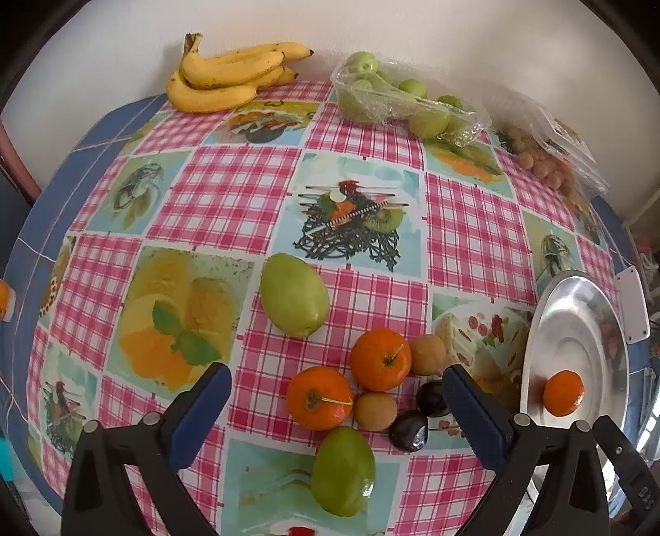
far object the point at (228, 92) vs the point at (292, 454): The point at (228, 92).
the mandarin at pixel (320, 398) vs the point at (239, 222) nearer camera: The mandarin at pixel (320, 398).
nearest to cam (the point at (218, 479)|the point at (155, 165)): The point at (218, 479).
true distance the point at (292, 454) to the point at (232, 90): 40.0 centimeters.
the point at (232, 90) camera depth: 23.8 centimeters.
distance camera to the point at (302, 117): 25.5 centimeters.
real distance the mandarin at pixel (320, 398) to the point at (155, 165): 30.2 centimeters.
